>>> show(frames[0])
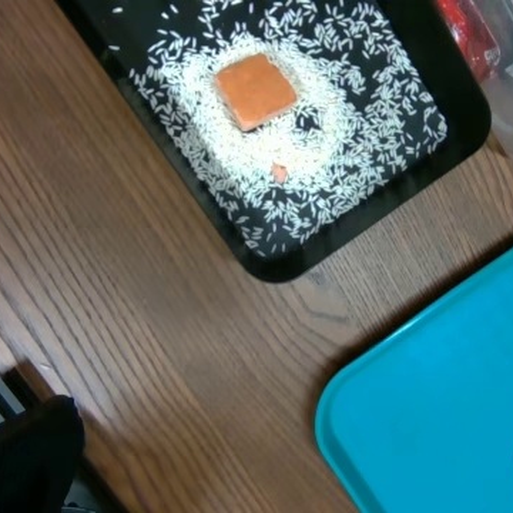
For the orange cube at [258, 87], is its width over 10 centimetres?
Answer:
no
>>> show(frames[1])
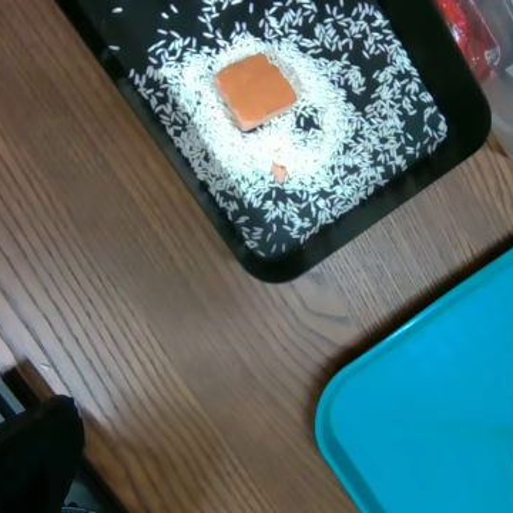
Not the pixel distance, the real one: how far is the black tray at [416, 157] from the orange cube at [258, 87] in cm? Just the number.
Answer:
12.2
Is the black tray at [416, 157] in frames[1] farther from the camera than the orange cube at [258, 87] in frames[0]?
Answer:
yes
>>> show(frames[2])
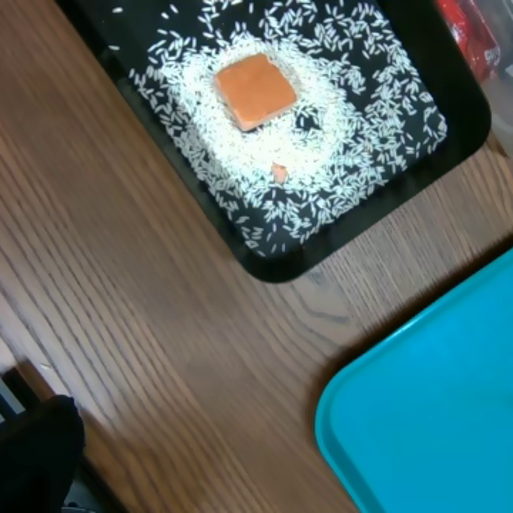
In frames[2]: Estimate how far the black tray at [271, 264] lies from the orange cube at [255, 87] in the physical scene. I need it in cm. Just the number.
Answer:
11.4
